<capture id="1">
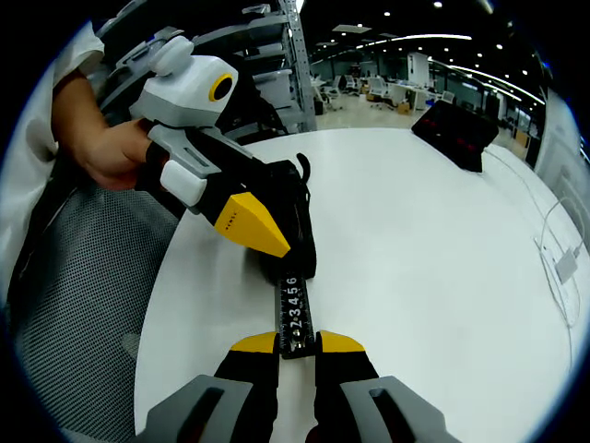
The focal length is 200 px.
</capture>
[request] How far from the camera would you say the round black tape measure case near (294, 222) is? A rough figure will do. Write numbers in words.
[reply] Fifteen centimetres
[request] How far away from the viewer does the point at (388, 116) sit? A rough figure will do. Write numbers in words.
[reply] Two hundred sixty-five centimetres
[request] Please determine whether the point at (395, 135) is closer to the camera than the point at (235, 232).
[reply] No
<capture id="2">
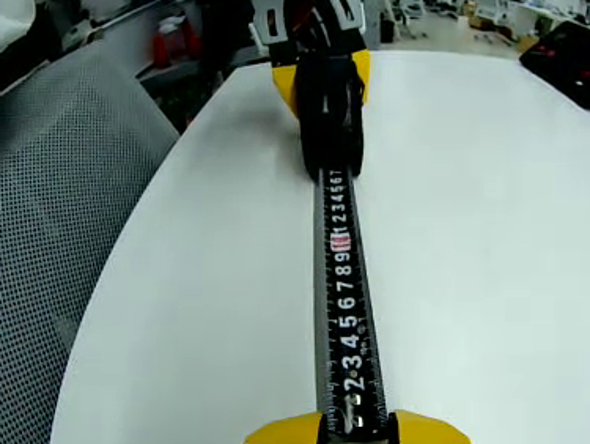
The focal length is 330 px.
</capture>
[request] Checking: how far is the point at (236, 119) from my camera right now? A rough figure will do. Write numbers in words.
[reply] Thirty-six centimetres
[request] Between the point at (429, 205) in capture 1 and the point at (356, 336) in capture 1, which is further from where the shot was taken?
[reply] The point at (429, 205) in capture 1
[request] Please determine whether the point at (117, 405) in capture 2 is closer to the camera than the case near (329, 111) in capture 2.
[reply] Yes
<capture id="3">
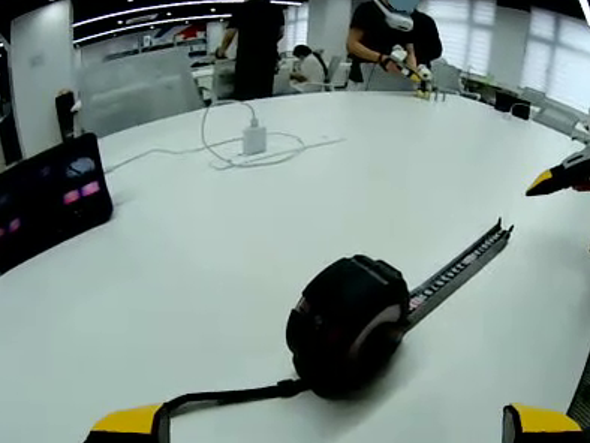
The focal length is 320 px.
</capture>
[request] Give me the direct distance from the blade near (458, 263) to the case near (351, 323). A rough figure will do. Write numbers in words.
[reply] Twenty centimetres
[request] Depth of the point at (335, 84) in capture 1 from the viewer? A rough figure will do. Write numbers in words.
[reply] Three hundred sixty-eight centimetres
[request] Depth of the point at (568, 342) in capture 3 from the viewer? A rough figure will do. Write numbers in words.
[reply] Twenty-one centimetres
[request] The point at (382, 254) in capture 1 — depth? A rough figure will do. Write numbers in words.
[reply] Eighteen centimetres
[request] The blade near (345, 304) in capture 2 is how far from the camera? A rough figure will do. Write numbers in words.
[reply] Fifteen centimetres
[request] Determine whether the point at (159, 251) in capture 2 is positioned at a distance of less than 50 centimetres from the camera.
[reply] Yes
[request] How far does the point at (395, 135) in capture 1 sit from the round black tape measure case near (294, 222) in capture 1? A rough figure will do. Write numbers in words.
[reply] Forty-two centimetres
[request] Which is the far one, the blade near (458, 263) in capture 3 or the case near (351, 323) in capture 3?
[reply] The blade
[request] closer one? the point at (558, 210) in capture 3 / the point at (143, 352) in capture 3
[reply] The point at (143, 352) in capture 3
